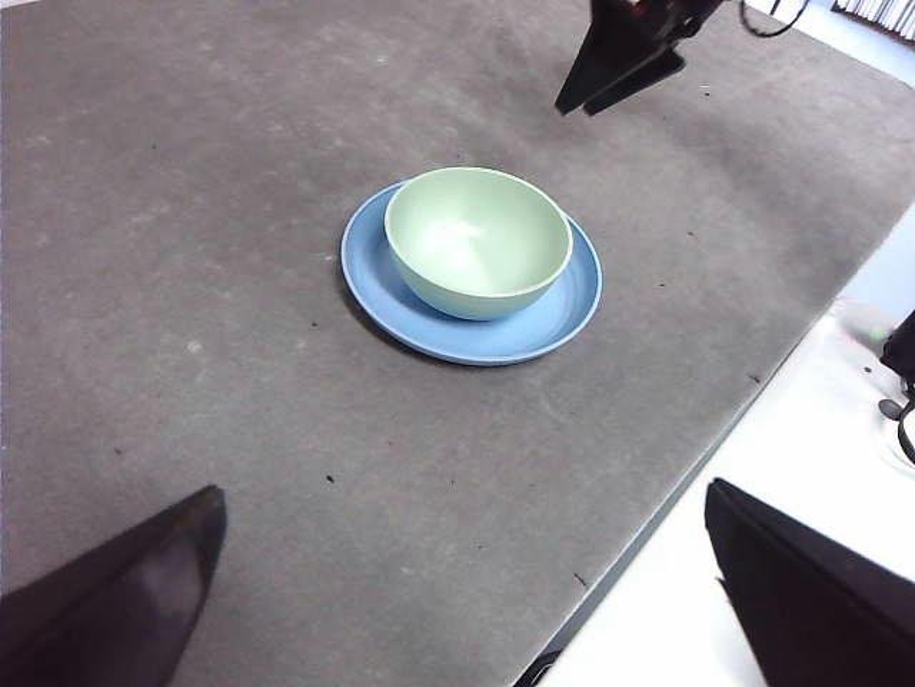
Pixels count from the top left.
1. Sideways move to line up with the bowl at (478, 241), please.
right 0.007 meters
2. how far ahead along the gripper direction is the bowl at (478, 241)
about 0.416 meters
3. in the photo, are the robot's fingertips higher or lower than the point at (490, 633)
higher
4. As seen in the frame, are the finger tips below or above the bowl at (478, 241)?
below
